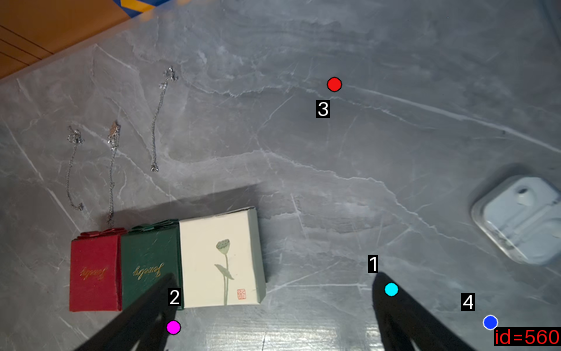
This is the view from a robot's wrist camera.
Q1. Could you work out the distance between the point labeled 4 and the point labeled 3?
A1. about 26.7cm

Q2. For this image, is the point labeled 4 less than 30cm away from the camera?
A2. yes

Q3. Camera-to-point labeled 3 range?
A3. about 24.1cm

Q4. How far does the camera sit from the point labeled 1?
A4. about 8.1cm

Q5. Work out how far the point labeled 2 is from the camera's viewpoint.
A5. about 25.5cm

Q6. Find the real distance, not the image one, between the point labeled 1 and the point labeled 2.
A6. about 28.9cm

